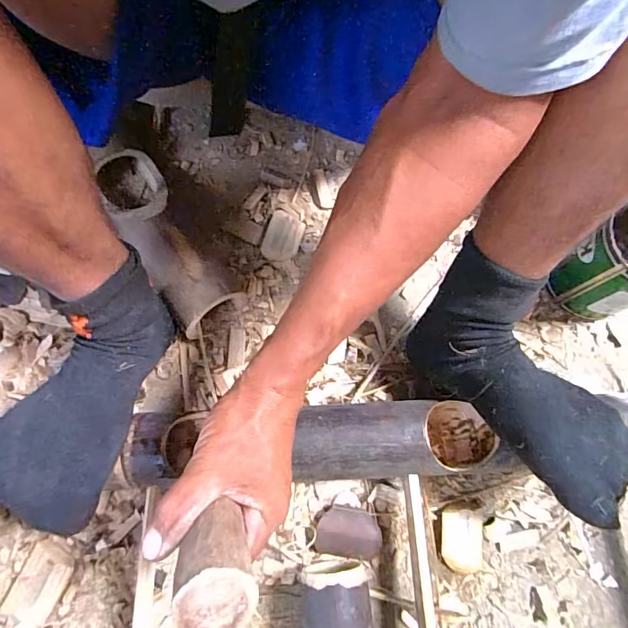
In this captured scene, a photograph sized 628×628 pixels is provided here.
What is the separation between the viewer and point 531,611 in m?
0.415

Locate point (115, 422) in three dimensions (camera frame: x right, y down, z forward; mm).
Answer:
(-165, 90, 372)

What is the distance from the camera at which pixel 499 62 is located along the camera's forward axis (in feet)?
0.723

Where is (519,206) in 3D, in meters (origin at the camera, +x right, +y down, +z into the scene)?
(0.151, -0.079, 0.327)

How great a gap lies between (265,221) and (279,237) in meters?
0.028

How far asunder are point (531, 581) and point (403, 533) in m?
0.129

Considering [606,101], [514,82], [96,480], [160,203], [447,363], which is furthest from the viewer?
[160,203]

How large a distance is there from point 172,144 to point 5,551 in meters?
0.488

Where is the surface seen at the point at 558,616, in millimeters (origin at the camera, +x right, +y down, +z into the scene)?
(228, 281, 415)

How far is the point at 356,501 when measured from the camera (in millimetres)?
441

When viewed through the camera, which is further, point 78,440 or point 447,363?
point 447,363

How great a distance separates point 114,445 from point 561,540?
42.7 centimetres

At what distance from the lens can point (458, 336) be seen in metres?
0.401

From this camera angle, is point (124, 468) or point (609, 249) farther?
point (609, 249)

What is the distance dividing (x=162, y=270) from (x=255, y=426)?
0.791 feet

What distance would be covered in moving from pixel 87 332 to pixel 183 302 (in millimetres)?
107

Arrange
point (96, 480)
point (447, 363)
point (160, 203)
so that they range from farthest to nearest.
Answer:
point (160, 203) → point (447, 363) → point (96, 480)

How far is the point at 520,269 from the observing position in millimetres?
351

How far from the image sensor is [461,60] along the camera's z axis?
23.6cm

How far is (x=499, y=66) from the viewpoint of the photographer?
22.2 centimetres

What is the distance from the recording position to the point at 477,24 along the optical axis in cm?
21.5

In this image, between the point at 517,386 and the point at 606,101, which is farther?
the point at 517,386

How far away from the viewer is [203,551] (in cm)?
23.3
